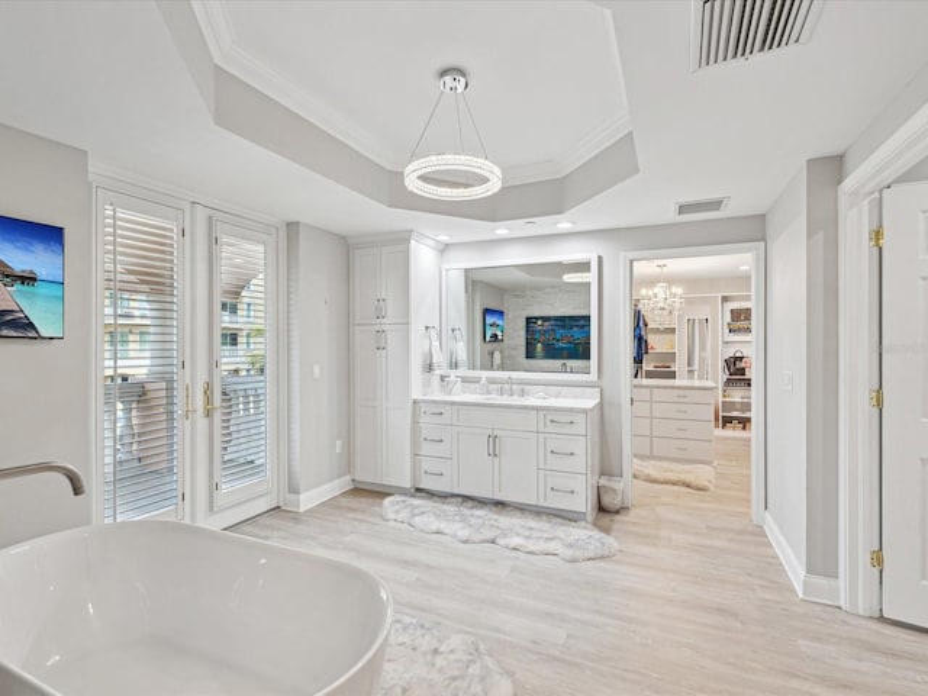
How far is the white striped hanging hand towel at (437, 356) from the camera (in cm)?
461.3
